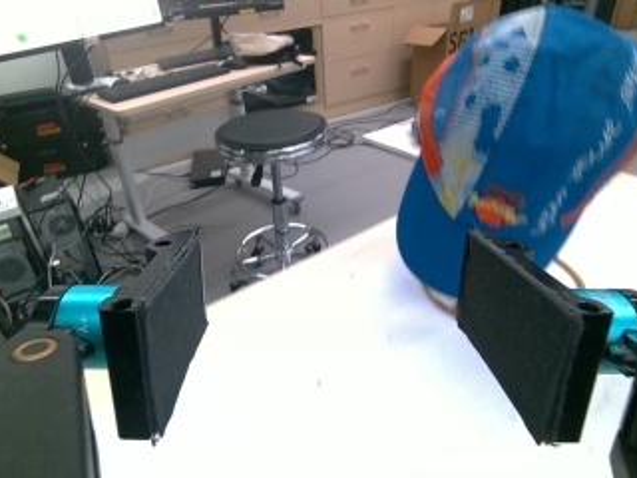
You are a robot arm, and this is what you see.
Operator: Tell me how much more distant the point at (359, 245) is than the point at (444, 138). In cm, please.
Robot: 19.1 cm
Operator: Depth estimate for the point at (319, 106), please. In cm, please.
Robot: 296.9 cm
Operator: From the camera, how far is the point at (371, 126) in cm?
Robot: 285.3 cm
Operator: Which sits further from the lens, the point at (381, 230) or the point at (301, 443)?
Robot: the point at (381, 230)
